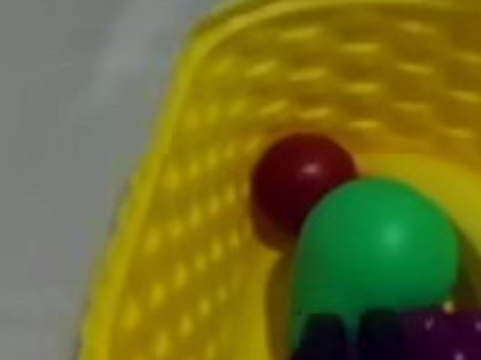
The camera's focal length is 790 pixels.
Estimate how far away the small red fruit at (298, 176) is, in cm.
36.8
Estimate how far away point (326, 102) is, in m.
0.380
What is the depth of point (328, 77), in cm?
37.0
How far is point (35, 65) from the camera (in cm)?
50.5
